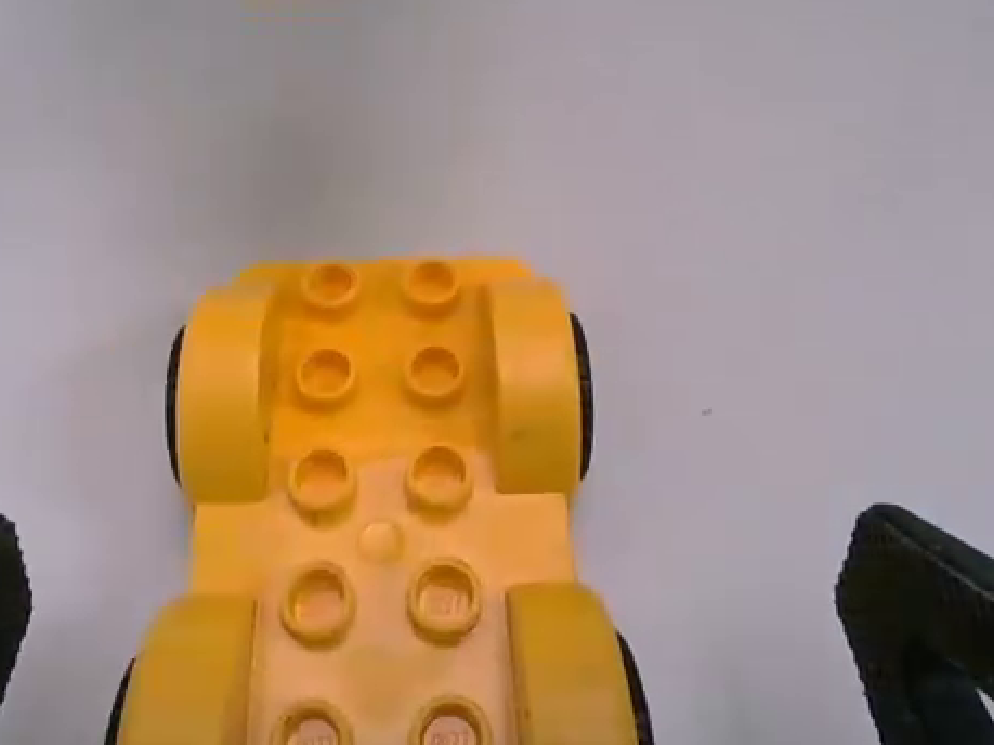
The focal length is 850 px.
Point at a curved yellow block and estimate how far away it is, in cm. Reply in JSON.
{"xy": [574, 717], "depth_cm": 9.1}
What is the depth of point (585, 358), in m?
0.13
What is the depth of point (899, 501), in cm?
14.1
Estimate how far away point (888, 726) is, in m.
0.09
